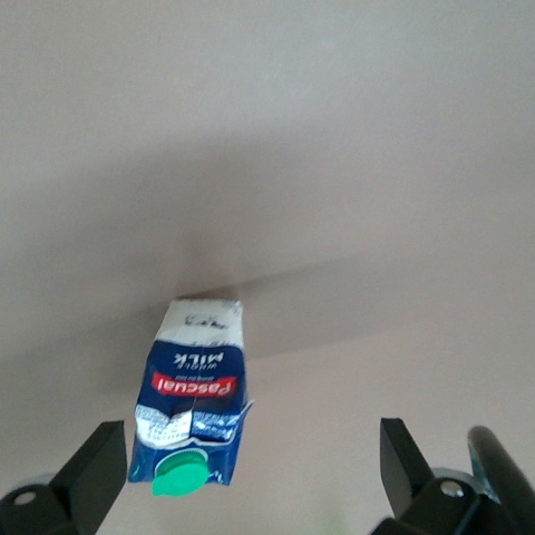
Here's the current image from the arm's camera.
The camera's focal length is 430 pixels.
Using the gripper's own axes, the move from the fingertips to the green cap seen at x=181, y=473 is 1.9 inches left, 3.0 inches down and 3.5 inches forward.
